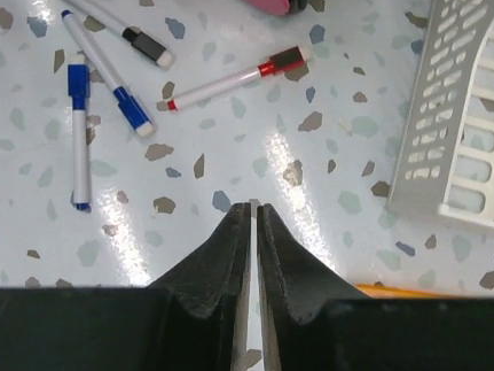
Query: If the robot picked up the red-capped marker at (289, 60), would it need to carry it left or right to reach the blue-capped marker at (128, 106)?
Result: left
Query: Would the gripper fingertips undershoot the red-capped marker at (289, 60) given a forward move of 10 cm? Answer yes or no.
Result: yes
